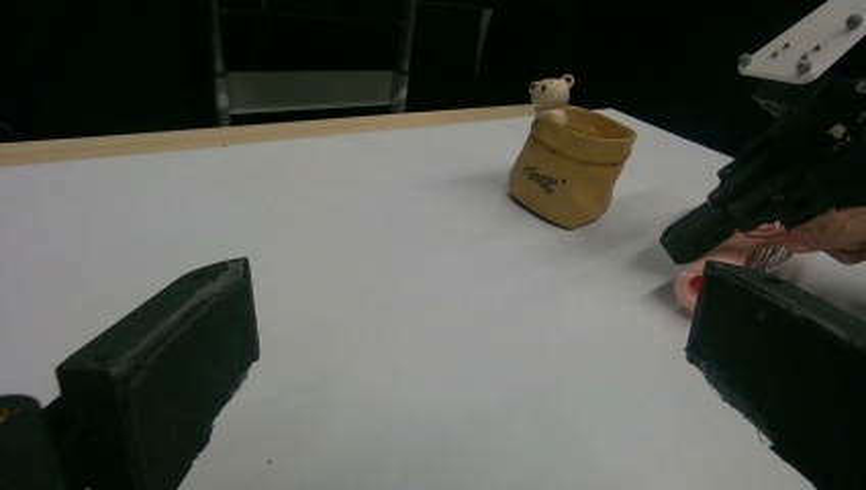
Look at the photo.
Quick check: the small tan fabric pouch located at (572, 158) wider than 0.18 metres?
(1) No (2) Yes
1
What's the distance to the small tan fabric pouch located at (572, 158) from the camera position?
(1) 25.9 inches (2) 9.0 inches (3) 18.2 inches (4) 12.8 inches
4
